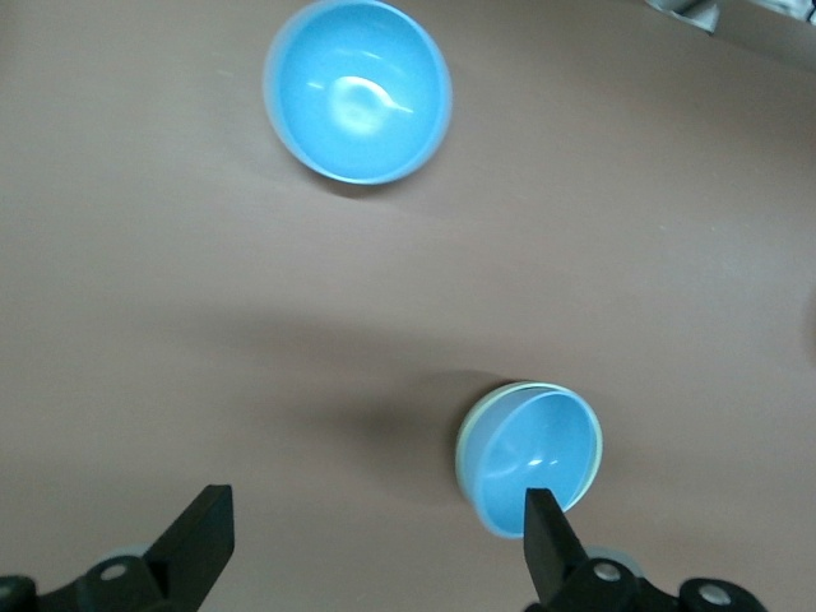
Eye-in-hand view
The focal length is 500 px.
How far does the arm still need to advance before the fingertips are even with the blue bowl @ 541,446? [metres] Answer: 0.301
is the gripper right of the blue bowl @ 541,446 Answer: Nope
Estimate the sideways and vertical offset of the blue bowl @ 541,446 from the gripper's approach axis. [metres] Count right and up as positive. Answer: (0.133, -0.094)
